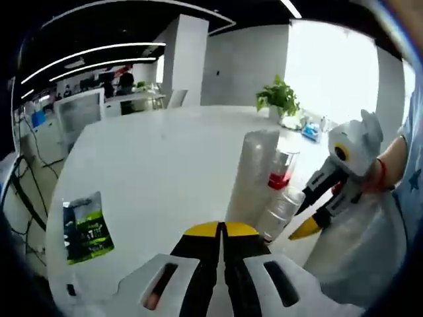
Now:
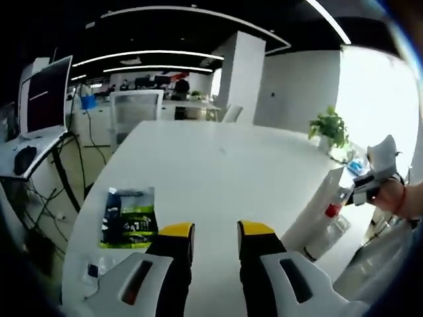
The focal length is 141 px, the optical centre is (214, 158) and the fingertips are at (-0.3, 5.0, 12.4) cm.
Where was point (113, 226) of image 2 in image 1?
[73, 240]
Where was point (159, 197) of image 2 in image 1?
[106, 200]
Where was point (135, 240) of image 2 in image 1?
[93, 249]
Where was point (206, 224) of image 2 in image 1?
[157, 219]
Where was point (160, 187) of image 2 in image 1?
[108, 190]
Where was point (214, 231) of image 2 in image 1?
[163, 224]
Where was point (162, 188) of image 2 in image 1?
[110, 191]
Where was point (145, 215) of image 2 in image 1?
[96, 222]
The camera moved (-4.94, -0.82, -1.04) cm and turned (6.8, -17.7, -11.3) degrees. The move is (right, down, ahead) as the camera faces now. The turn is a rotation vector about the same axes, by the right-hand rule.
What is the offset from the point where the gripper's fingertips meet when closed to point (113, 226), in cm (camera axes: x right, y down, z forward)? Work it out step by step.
Same point in image 1: (73, 240)
Lens distortion: too large to triangulate
Estimated depth: about 18.8 cm
Right of the camera: about -18.8 cm
Down from the camera: about 12.7 cm
From the fingertips = (right, down, depth) - fingertips = (-18.8, 12.7, 18.8) - (-0.3, 5.0, 12.4) = (-18.5, 7.7, 6.4) cm
If I closed now, would that point be between the fingertips? no
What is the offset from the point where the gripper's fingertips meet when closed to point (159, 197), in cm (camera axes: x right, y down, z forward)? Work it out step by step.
Same point in image 1: (106, 200)
Lens distortion: too large to triangulate
Estimated depth: about 29.1 cm
Right of the camera: about -12.3 cm
Down from the camera: about 8.9 cm
From the fingertips = (right, down, depth) - fingertips = (-12.3, 8.9, 29.1) - (-0.3, 5.0, 12.4) = (-12.0, 3.9, 16.7) cm
If I closed now, would that point be between the fingertips? no
